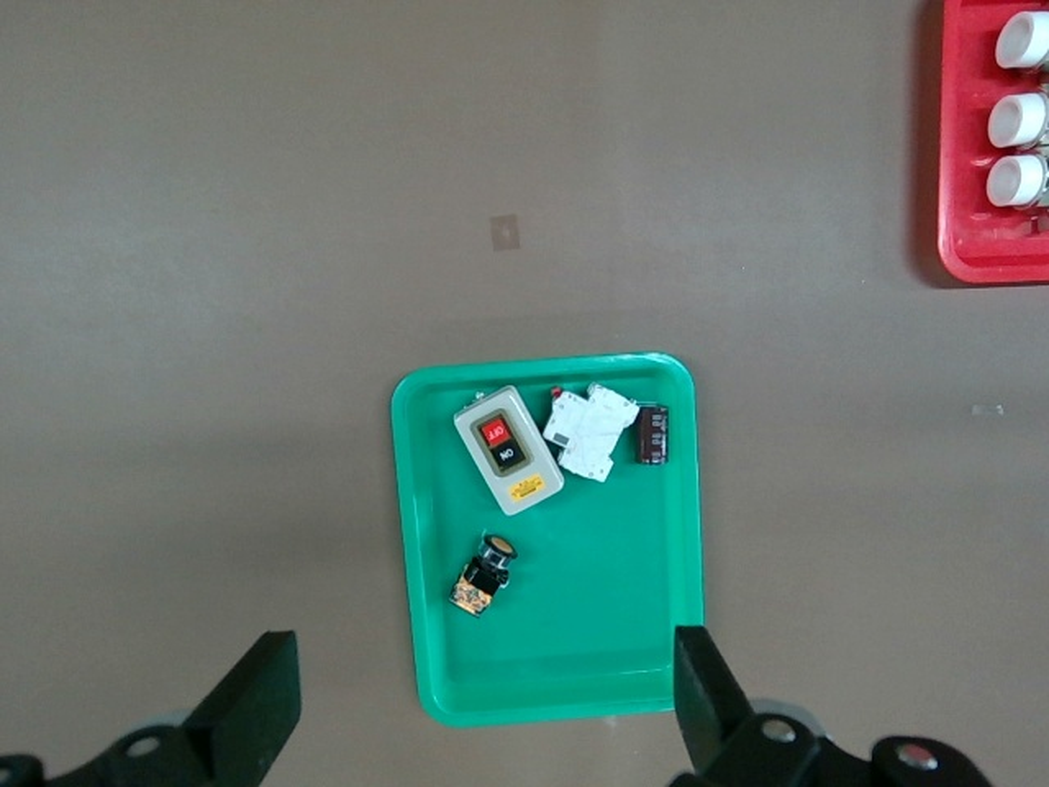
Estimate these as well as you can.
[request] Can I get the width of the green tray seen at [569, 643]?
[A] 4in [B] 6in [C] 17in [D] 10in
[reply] [D]
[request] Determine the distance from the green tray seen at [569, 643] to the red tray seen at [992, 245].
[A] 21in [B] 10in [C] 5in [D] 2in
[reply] [A]
